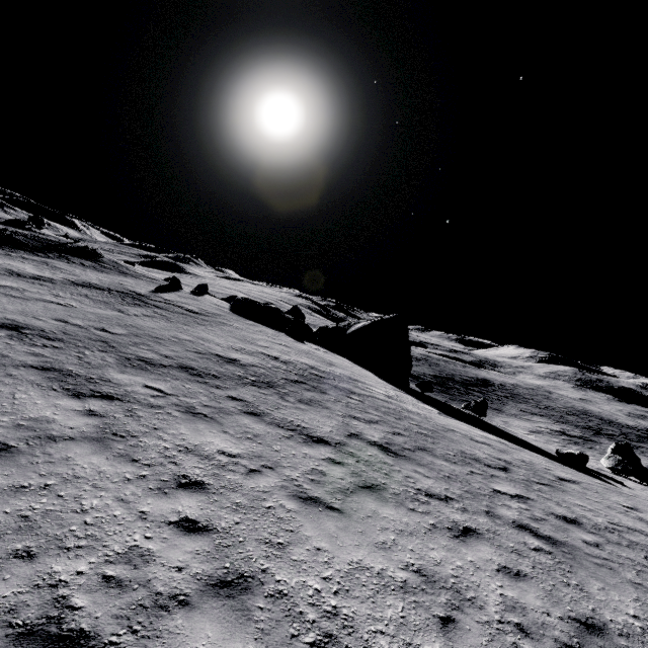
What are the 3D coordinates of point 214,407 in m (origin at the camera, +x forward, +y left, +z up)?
(9.55, 3.24, -2.46)

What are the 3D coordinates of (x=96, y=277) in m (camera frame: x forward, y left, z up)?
(28.09, 19.71, 3.99)

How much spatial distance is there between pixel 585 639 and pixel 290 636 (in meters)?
4.74

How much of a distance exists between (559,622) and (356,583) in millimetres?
3426

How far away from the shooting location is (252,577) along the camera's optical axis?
14.5ft

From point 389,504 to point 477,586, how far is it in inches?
81.6

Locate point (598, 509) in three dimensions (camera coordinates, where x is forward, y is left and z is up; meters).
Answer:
(10.04, -8.52, -5.76)

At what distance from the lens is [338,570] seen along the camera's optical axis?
4.95m

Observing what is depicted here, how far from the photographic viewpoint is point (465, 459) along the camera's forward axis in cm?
1116

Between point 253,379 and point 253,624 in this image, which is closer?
point 253,624

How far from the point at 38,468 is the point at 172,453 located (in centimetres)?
211

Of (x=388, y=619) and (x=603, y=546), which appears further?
(x=603, y=546)

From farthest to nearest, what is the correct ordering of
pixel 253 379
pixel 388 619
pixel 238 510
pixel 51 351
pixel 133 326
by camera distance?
pixel 133 326
pixel 253 379
pixel 51 351
pixel 238 510
pixel 388 619

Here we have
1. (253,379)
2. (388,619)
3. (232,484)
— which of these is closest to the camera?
(388,619)

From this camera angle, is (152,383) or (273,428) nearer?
(273,428)

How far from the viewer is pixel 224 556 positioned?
4.61m

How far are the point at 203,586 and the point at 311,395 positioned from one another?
9.39 meters

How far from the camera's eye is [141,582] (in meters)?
3.91

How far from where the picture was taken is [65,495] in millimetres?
4855

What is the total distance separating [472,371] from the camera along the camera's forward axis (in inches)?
3039

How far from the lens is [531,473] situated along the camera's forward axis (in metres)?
11.6

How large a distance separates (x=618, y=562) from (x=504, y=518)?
2444mm

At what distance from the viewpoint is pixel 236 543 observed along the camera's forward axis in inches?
193
